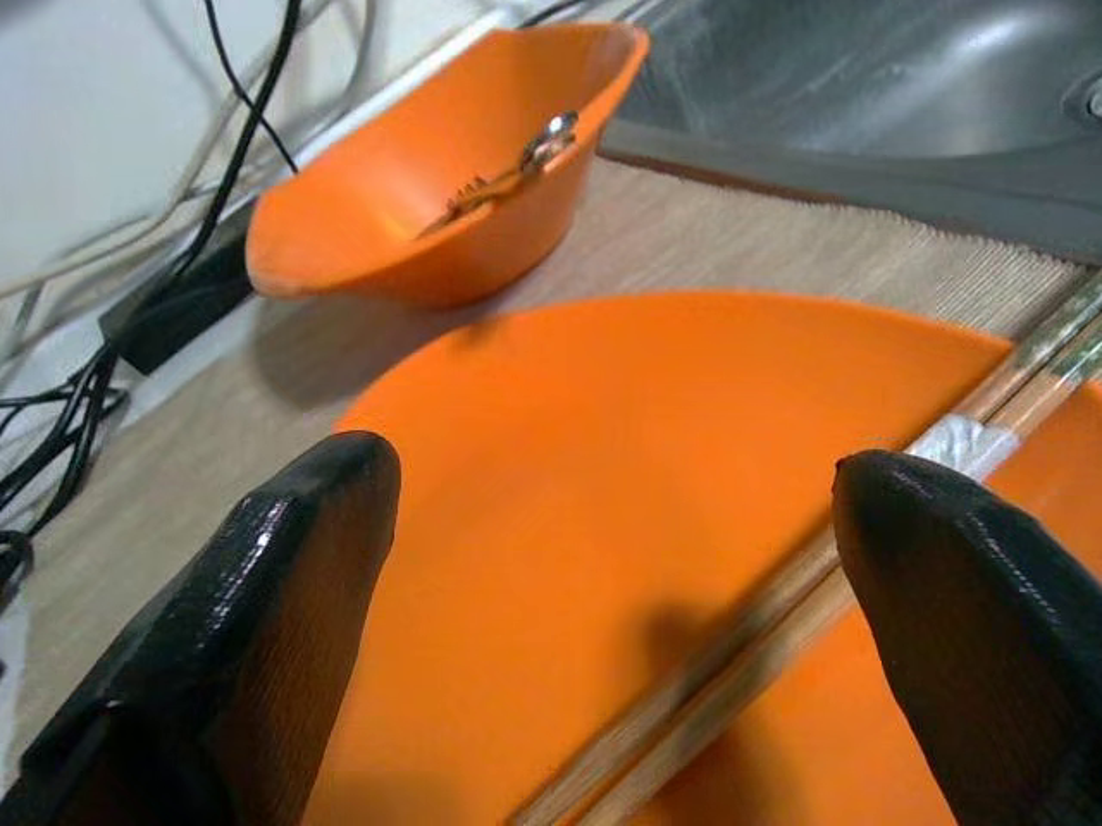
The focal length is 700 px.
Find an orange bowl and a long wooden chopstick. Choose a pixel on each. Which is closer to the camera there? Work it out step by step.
Orange bowl: pixel (338, 228), depth ~ 33.7 cm
Long wooden chopstick: pixel (606, 756), depth ~ 13.2 cm
Compare the depths: 13.2 < 33.7
Closer: long wooden chopstick
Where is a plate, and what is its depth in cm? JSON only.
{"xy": [617, 456], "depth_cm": 18.7}
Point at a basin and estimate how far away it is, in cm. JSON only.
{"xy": [951, 112], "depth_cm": 54.6}
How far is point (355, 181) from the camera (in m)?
0.35
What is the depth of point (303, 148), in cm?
46.8
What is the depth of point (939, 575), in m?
0.07
